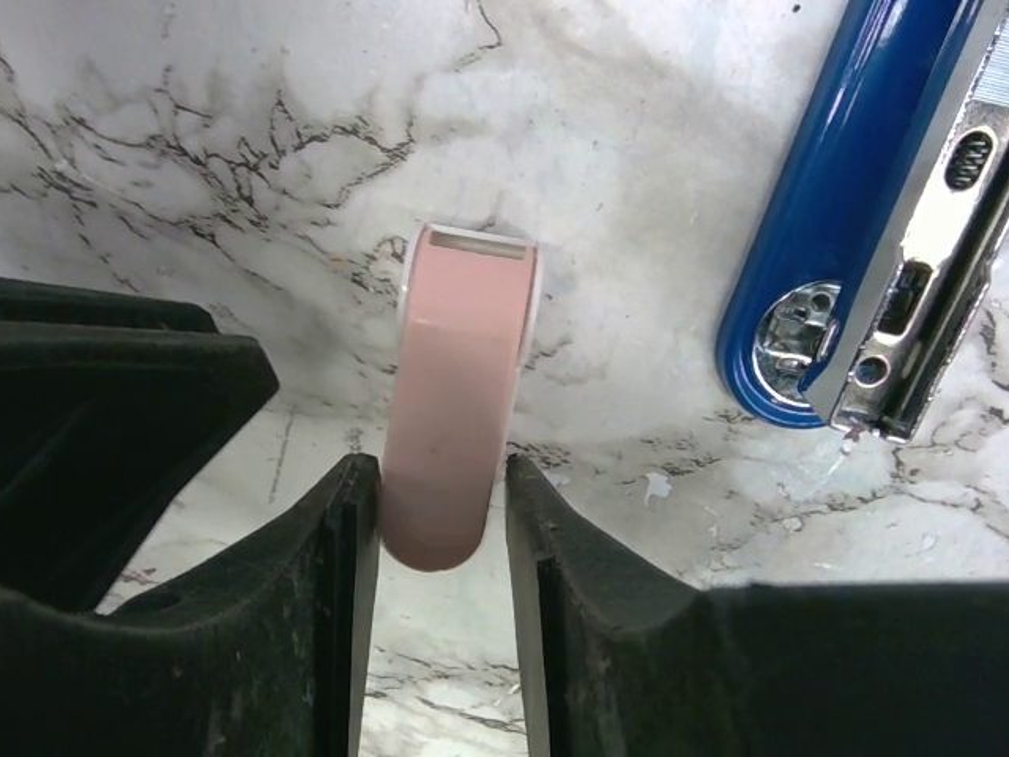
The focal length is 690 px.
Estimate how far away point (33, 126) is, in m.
0.152
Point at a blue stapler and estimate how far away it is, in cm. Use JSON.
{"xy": [951, 78], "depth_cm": 10.8}
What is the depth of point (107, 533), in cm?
11.2
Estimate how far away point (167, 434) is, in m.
0.117
